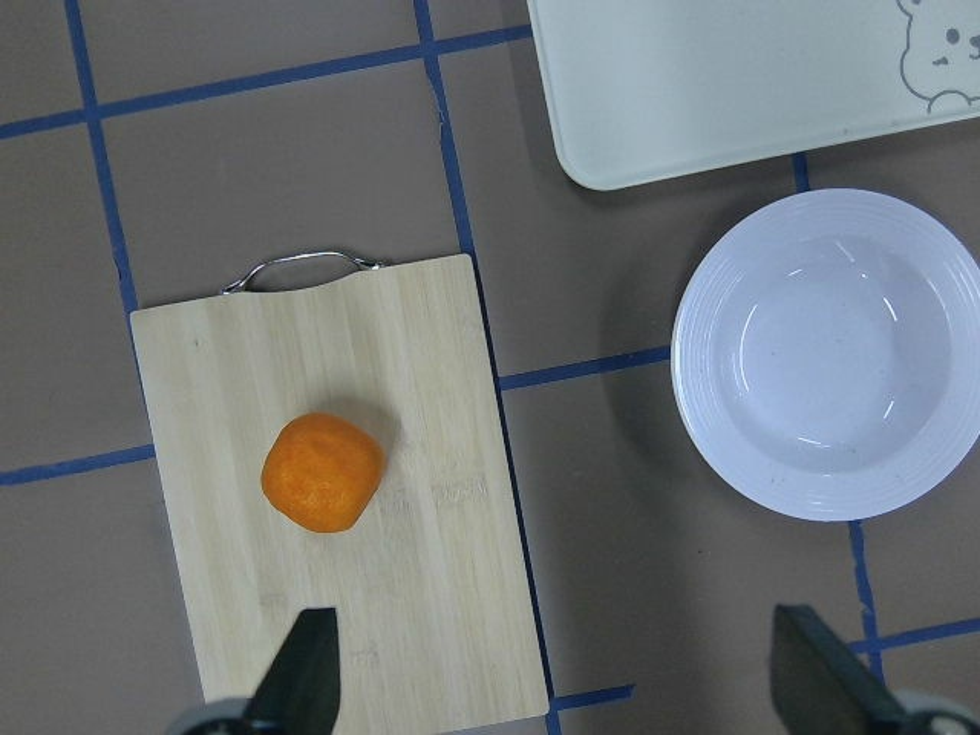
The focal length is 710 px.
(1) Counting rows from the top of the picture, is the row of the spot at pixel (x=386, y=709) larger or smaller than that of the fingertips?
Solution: The row number is larger for the spot at pixel (x=386, y=709).
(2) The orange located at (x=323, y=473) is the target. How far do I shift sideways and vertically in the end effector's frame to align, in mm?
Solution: It's 118 mm to the left and 37 mm down in the gripper's frame.
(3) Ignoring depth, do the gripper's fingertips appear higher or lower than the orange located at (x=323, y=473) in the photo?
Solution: In the photo, the gripper's fingertips appear lower than the orange located at (x=323, y=473).
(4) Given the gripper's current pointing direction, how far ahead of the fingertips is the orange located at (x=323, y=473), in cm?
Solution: About 27.0 cm along the axis.
